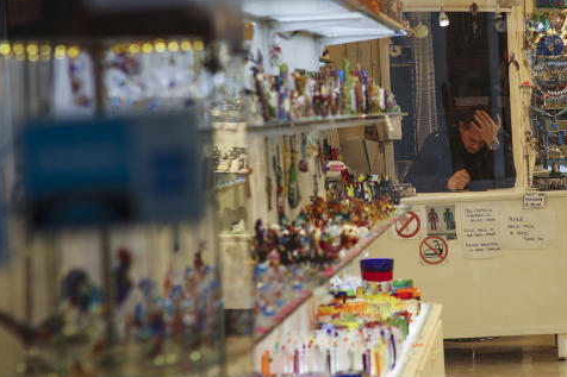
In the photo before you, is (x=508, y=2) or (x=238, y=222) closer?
(x=238, y=222)

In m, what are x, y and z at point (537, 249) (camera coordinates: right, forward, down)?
(1.65, 6.24, 0.40)

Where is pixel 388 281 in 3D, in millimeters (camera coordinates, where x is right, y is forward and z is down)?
(489, 4522, 432)

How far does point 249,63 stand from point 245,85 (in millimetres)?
237

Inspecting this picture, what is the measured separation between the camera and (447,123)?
668 cm

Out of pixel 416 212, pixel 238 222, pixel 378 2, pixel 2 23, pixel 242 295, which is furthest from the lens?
pixel 416 212

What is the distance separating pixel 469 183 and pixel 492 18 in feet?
4.55

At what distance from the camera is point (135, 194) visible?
130 cm

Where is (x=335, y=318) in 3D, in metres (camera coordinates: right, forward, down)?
(0.19, 3.63, 0.48)

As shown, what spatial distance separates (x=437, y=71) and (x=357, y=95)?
2915mm

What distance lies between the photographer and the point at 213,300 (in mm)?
1483

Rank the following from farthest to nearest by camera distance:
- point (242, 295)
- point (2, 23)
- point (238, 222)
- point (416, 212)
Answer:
point (416, 212), point (238, 222), point (242, 295), point (2, 23)

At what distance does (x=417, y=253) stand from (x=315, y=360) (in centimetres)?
337

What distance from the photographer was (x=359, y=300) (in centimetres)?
402

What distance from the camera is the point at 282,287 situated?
230cm

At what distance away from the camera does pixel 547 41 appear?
7354mm

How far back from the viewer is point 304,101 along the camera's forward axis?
3044 millimetres

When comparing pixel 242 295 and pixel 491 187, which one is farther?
pixel 491 187

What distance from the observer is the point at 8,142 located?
4.40ft

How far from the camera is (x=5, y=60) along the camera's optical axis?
4.50ft

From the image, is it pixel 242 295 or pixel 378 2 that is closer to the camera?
pixel 242 295

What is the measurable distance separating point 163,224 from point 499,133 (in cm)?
594

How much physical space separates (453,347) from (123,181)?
18.0 feet
